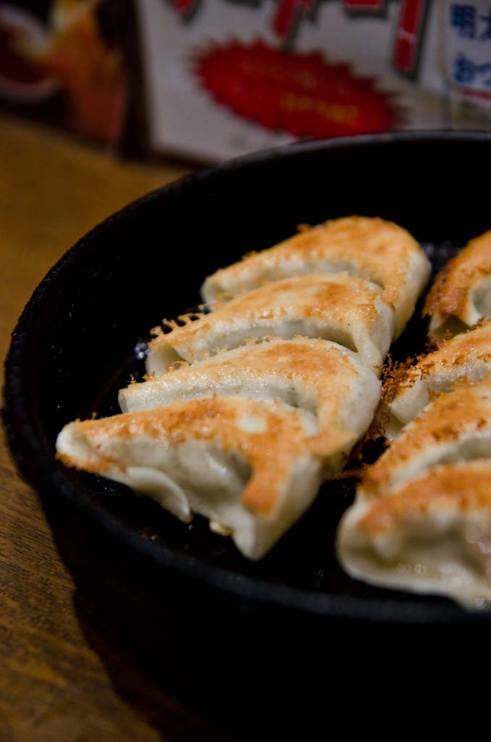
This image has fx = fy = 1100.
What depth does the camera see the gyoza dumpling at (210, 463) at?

0.312m

